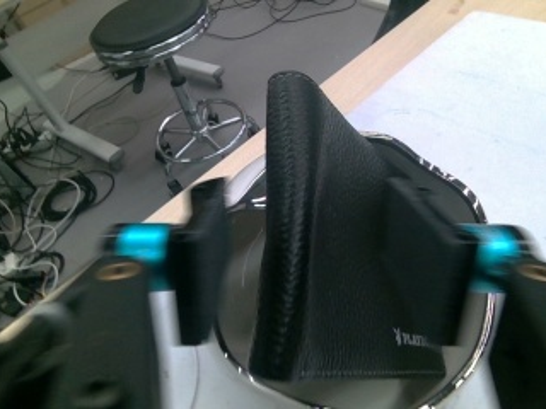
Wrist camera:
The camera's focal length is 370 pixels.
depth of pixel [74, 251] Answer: 1.23 m
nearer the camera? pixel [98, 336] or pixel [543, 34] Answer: pixel [98, 336]
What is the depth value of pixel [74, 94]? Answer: 1.91 m
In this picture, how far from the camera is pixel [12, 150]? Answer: 1.56 m
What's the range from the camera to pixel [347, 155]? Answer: 0.14 m
